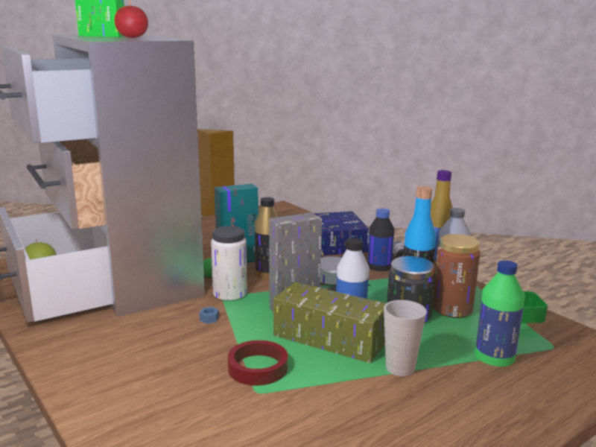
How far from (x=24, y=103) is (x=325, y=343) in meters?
0.65

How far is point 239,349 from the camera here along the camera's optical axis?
0.99 metres

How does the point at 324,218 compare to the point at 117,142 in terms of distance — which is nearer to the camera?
the point at 117,142

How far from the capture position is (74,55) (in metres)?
1.24

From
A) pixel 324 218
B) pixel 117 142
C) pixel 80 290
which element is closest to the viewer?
pixel 117 142

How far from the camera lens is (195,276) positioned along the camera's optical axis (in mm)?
1194

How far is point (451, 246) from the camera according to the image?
1101 mm

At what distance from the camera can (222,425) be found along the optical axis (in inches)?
33.03

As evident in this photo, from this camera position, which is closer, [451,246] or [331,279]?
[451,246]

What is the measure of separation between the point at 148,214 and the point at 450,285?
1.884ft

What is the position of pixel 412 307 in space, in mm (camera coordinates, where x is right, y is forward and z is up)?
(185, 970, -135)

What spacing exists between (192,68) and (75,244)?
522mm

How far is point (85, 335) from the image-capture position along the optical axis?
3.498 feet

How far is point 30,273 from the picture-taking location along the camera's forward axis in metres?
1.05

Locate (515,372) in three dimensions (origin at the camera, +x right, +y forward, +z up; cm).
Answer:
(35.3, 97.5, -24.1)

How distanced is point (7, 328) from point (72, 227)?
0.22 meters

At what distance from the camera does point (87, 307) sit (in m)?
1.12

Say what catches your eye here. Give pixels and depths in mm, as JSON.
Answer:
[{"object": "bottle", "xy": [500, 317], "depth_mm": 961}, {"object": "box", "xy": [330, 321], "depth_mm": 1005}, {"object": "jar", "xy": [456, 275], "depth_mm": 1109}]
